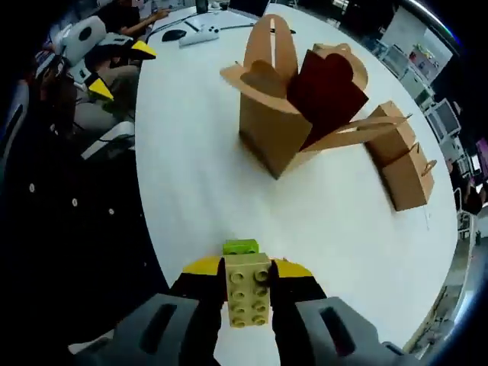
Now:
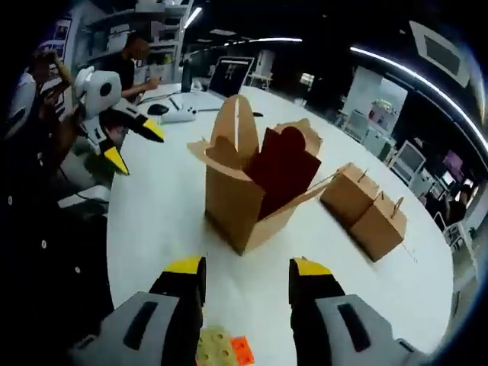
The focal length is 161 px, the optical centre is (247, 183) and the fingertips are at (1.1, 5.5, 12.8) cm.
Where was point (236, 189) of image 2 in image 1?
[281, 121]
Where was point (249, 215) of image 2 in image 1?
[292, 146]
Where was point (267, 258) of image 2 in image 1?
[301, 182]
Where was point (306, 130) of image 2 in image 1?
[354, 61]
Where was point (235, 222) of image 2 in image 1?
[274, 148]
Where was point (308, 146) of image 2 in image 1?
[356, 78]
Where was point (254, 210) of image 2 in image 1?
[298, 142]
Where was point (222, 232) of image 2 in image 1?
[258, 153]
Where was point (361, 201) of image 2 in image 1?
[397, 146]
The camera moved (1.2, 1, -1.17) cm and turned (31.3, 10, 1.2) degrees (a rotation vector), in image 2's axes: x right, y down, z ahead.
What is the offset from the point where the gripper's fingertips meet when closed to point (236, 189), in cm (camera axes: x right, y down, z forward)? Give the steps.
Match in image 1: (281, 121)
Lens distortion: too large to triangulate
Depth by eye ≈ 15.5 cm
Right of the camera = (x − centre x) × depth ÷ focal length = (236 − 247) × 15.5 ÷ 161 = -1.1 cm
Down from the camera = (y − centre y) × depth ÷ focal length = (189 − 183) × 15.5 ÷ 161 = 0.6 cm
From the fingertips = (right, down, depth) − fingertips = (-1.1, 0.6, 15.5) − (1.1, 5.5, 12.8) = (-2.2, -4.9, 2.7) cm
Between the fingers? no
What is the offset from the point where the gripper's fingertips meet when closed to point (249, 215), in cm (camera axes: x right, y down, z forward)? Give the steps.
Match in image 1: (292, 146)
Lens distortion: too large to triangulate
Depth by eye ≈ 15.4 cm
Right of the camera = (x − centre x) × depth ÷ focal length = (249 − 247) × 15.4 ÷ 161 = 0.2 cm
Down from the camera = (y − centre y) × depth ÷ focal length = (215 − 183) × 15.4 ÷ 161 = 3.1 cm
From the fingertips = (right, down, depth) − fingertips = (0.2, 3.1, 15.4) − (1.1, 5.5, 12.8) = (-0.9, -2.4, 2.6) cm
Between the fingers? no
